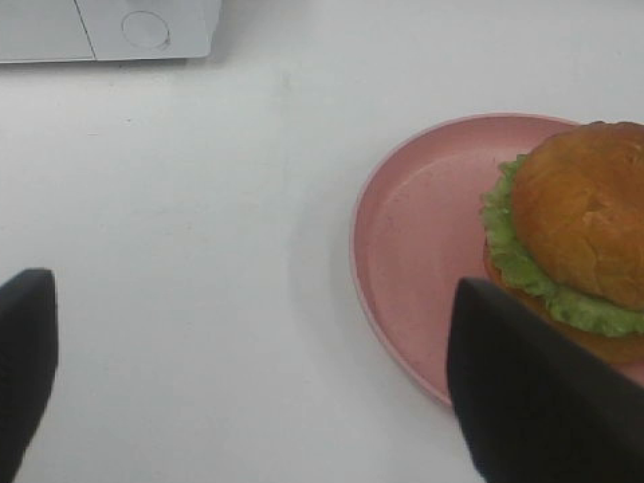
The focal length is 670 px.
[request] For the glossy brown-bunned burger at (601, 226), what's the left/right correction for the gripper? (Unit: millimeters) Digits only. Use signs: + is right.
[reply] +151
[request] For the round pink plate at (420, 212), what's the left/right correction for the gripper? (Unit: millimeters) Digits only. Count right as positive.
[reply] +106
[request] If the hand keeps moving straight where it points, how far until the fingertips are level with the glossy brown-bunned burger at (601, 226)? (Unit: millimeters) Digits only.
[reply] 157
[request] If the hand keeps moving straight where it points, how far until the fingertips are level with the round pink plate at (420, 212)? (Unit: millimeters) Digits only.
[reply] 274
